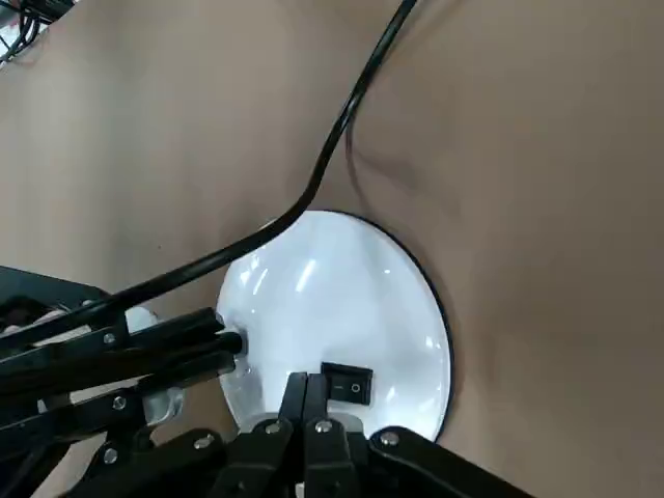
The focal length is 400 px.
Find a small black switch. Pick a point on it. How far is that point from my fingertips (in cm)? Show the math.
Where the fingertips would meet: pixel (311, 391), depth: about 15.6 cm
Small black switch: pixel (347, 383), depth: about 18.0 cm
Ahead = object depth - fingertip depth = 18.0 - 15.6 = 2.4 cm
Right of the fingertips: about 1.5 cm
Down from the fingertips: about 0.5 cm
Total distance = sqrt(ahead^2 + right^2 + down^2) = sqrt(2.4^2 + 1.5^2 + 0.5^2) = 2.9 cm
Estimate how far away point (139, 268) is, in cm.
30.3
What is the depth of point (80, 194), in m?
0.361
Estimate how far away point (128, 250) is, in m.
0.313
